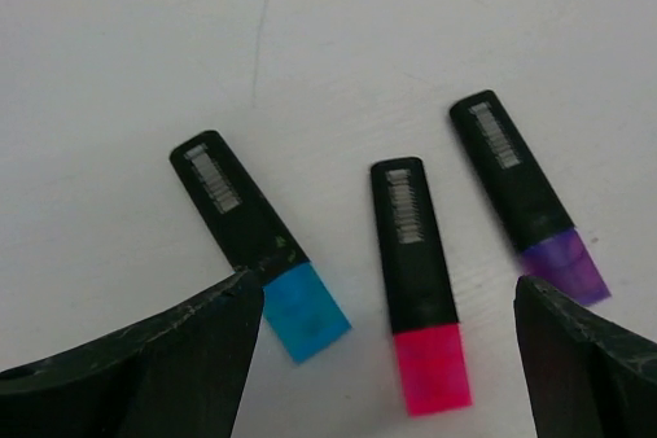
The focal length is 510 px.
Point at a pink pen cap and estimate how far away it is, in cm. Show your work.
Pixel: (415, 270)
Edge pixels: (395, 160), (440, 411)
Size in pixels = sqrt((440 - 395)^2 + (411 - 160)^2) = 255 px
Physical size ≈ 10.3 cm
Distance = focal length * physical size / size in pixels = 510 * 10.3 / 255 = 20.6 cm
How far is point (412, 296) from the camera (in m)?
0.200
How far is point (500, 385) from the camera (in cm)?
20.8
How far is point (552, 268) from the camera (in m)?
0.208
